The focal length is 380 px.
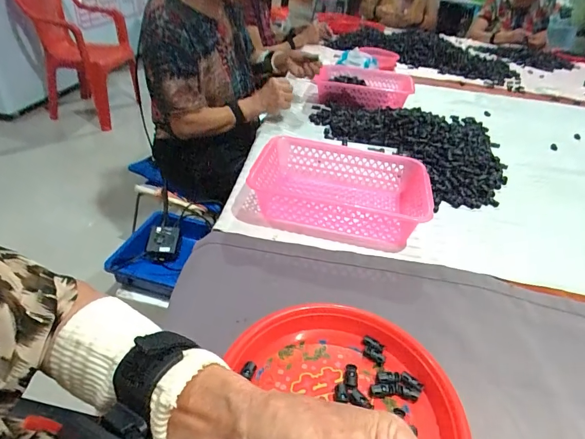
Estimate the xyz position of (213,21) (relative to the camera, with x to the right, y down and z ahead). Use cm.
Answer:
(-19.7, -49.3, 95.2)

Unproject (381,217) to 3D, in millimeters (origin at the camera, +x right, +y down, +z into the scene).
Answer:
(143, -4, 611)

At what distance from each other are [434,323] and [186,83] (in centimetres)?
73.6

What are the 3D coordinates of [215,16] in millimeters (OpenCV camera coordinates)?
(-203, -533, 999)

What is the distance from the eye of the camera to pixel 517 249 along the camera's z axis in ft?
2.313

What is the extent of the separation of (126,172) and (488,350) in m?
1.867

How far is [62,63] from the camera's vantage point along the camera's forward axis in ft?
6.143

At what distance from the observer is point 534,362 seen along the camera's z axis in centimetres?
48.6

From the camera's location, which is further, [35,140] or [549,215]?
[35,140]

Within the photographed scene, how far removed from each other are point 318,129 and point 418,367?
74.4 centimetres

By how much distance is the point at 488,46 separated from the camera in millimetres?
2391

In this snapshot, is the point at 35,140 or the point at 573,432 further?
the point at 35,140

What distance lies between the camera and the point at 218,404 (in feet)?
0.651

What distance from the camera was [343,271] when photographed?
0.595m

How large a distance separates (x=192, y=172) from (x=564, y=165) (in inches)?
39.30

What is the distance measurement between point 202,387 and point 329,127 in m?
0.925

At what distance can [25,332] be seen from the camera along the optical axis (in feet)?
0.848

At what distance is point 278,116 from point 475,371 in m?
0.820

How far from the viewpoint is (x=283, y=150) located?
31.78 inches

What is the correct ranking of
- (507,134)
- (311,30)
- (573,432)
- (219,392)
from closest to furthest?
(219,392) < (573,432) < (507,134) < (311,30)

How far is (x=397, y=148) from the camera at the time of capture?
0.963 metres

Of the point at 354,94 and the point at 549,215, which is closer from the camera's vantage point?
the point at 549,215

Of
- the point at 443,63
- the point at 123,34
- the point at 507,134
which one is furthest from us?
the point at 123,34
